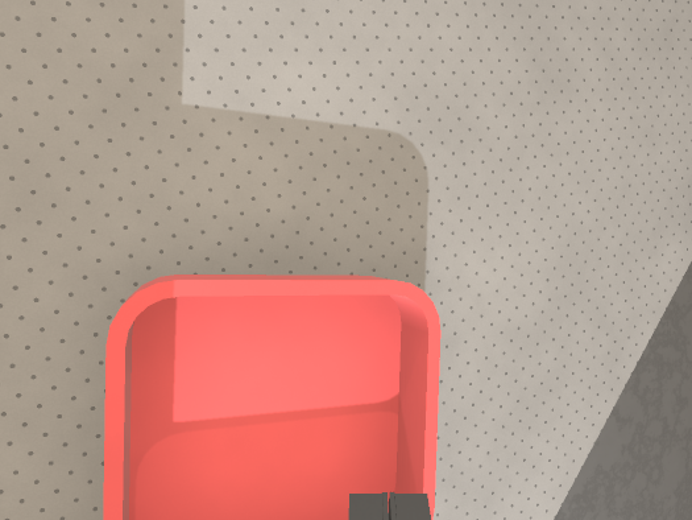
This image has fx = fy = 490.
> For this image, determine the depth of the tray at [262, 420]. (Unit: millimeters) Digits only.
235
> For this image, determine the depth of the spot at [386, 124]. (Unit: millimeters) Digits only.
253
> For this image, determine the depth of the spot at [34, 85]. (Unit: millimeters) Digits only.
203
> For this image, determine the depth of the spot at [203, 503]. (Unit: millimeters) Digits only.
227
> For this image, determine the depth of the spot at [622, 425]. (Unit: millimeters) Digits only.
1151
